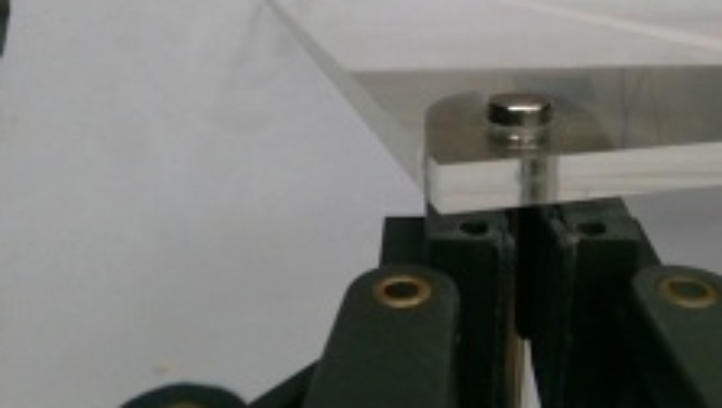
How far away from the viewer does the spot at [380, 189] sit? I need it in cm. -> Depth: 22.8 cm.
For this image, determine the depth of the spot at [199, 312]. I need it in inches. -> It's 7.6 in away.
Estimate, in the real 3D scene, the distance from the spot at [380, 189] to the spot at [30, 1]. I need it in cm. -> It's about 16.9 cm.
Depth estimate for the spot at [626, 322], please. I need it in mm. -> 72 mm.
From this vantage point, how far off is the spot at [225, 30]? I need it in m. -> Somewhere near 0.283 m.
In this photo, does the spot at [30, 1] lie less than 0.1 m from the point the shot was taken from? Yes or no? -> no
